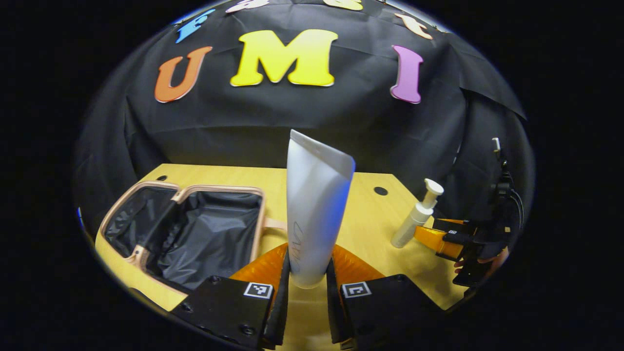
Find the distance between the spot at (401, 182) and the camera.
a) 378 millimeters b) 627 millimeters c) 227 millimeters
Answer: b
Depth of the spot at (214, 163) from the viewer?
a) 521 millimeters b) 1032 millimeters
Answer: a
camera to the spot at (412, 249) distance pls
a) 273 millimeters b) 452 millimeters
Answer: a
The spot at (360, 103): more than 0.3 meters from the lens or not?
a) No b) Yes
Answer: b
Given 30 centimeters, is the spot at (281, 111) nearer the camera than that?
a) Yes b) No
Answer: b
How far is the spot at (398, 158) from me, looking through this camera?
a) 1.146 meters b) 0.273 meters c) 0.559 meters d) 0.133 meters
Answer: c
